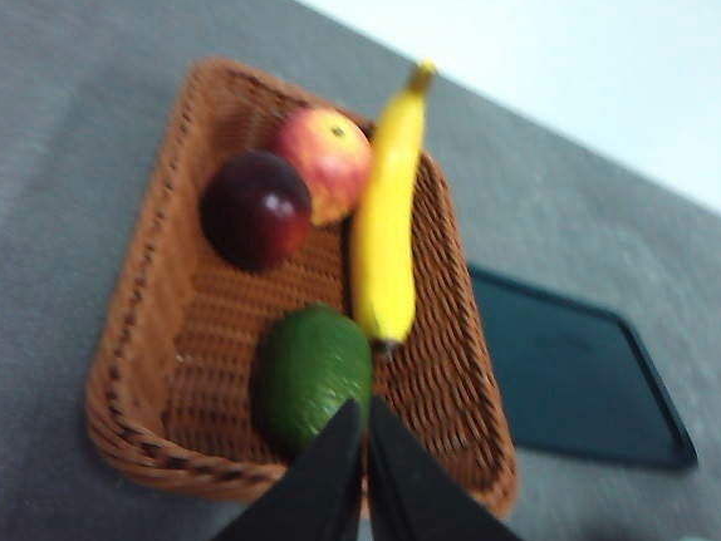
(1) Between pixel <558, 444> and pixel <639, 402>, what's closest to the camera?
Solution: pixel <558, 444>
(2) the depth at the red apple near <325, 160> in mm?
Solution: 351 mm
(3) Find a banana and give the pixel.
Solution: <387, 215>
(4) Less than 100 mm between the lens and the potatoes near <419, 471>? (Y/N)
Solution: I can't tell, because I don't see any potatoes.
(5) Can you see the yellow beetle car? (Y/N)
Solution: N
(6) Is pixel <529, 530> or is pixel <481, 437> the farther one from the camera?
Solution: pixel <529, 530>
